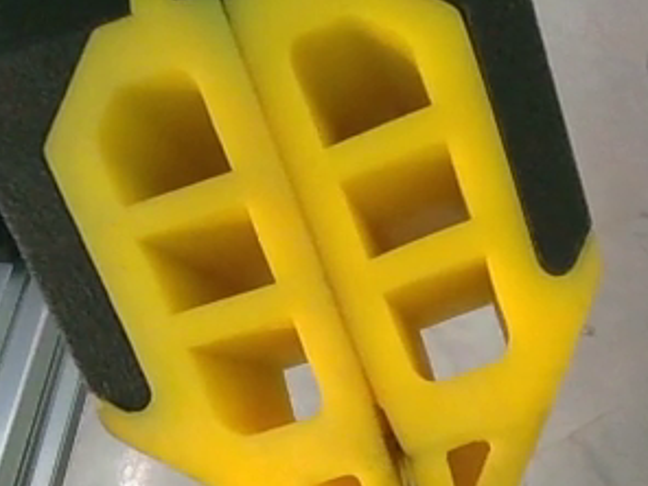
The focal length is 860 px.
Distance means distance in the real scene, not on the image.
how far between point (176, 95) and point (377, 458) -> 3.8 centimetres.
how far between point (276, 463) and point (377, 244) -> 2.3 centimetres.
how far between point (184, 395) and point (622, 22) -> 37.0 centimetres.
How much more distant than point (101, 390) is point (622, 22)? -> 31.4 centimetres.
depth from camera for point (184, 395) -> 8.2 centimetres.
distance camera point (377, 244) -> 8.3 centimetres.
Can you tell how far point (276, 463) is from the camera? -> 8.3 centimetres.
